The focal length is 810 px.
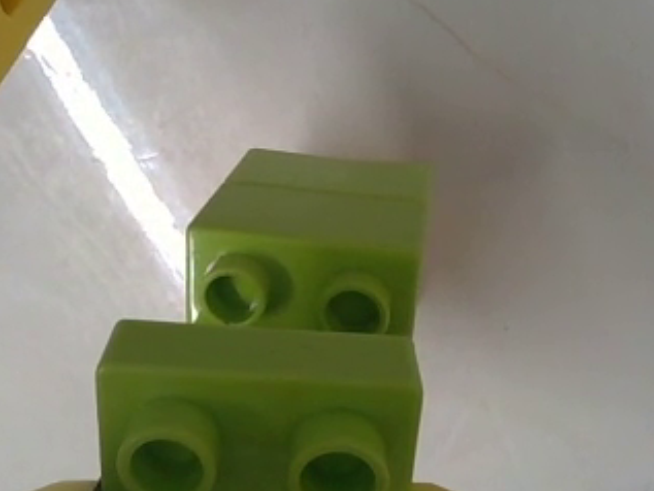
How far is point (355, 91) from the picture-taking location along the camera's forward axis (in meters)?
0.17

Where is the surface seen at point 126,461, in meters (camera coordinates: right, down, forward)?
(-0.020, 0.021, 0.078)

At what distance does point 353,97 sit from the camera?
17.5 cm

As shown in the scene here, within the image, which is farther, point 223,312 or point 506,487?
point 506,487

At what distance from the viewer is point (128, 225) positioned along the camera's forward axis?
7.67 inches

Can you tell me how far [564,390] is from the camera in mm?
195

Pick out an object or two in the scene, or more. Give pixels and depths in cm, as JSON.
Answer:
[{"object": "lime-green studded plastic brick", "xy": [258, 428], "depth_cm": 8.1}]

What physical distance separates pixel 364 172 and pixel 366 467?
6.1 centimetres

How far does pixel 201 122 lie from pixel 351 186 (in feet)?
0.22

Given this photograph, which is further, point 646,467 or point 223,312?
point 646,467

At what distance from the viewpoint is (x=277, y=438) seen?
8.2 cm

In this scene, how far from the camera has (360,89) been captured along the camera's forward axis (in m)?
0.17

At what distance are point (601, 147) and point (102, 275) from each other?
12.0 centimetres

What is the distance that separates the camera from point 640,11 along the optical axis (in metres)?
0.16

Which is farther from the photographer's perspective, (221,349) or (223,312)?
(223,312)

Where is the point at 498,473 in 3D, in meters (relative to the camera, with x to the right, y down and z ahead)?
(0.042, 0.056, 0.207)

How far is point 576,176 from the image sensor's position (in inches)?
6.92
